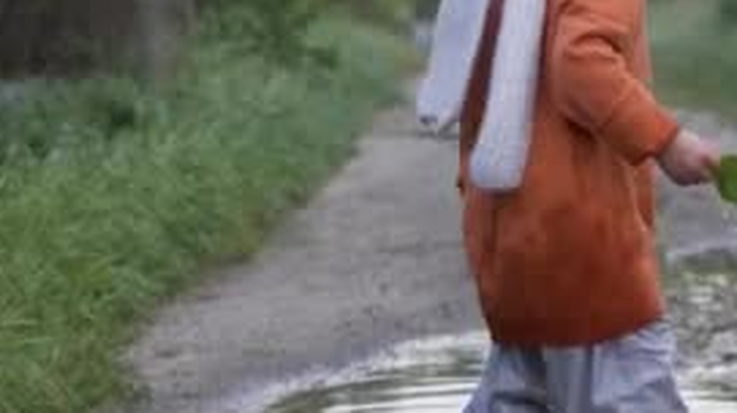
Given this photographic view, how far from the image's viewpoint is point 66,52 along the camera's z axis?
51.2 ft

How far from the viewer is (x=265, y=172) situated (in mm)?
12429

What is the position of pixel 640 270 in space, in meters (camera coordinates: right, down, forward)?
(0.49, 0.12, 4.88)

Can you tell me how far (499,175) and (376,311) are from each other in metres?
3.99

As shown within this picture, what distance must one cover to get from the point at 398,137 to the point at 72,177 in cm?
997

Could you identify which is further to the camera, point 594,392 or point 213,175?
point 213,175

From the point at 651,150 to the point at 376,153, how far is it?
12.3 metres

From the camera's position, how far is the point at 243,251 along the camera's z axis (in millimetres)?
10574

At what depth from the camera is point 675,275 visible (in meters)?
9.56

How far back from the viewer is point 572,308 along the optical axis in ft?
15.9

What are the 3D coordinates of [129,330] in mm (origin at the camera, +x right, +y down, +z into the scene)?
(-722, 373, 8212)

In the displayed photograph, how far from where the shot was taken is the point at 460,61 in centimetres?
498

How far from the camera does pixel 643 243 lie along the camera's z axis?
16.1ft

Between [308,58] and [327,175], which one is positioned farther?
[308,58]

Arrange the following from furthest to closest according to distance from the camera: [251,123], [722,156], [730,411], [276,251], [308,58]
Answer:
[308,58]
[251,123]
[276,251]
[730,411]
[722,156]

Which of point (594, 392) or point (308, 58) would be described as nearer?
point (594, 392)

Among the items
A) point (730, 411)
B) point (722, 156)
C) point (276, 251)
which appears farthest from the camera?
point (276, 251)

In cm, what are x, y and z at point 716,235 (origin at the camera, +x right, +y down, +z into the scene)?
(144, 12, 1110)

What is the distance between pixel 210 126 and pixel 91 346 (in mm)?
5376

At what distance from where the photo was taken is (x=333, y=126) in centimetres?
1718

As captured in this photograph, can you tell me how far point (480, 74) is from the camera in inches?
200

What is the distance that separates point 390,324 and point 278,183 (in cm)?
422

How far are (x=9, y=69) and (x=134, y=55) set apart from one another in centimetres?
80
